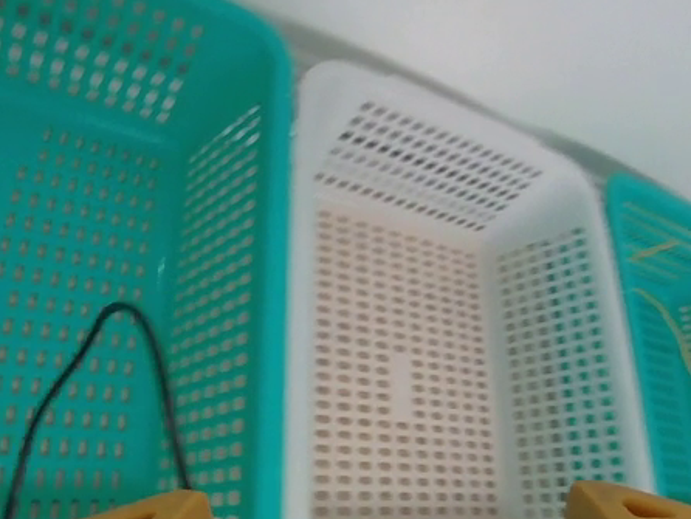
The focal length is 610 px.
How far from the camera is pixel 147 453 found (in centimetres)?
32.9

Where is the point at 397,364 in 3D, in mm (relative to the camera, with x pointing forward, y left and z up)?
(436, -38, -77)

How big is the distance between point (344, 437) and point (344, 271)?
0.119 m

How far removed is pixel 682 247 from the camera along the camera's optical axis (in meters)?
0.593

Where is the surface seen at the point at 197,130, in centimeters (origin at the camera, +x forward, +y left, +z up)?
(39.5, 9.4, 8.2)

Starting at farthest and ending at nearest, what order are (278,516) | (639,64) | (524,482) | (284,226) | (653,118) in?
(653,118), (639,64), (524,482), (284,226), (278,516)

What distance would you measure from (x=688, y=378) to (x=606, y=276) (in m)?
0.271

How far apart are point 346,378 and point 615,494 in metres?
0.337

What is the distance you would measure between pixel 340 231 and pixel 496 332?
6.15 inches

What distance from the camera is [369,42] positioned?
1.570 ft

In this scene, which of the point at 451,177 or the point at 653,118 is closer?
the point at 451,177

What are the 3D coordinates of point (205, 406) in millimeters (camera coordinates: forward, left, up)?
(306, 71, -75)

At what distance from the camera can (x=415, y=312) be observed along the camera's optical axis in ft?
1.520

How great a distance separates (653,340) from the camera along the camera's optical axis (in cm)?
62.0

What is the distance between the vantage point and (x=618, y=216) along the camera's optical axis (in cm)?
48.5

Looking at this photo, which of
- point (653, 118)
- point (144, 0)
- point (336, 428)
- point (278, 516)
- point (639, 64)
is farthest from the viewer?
point (653, 118)

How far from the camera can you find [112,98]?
1.264 ft

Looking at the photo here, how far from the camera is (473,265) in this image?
0.516m

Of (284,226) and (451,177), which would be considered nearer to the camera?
(284,226)

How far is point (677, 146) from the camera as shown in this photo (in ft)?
1.887

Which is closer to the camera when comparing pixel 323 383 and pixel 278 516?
pixel 278 516

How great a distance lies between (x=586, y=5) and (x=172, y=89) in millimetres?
295

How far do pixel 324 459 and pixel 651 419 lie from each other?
230mm
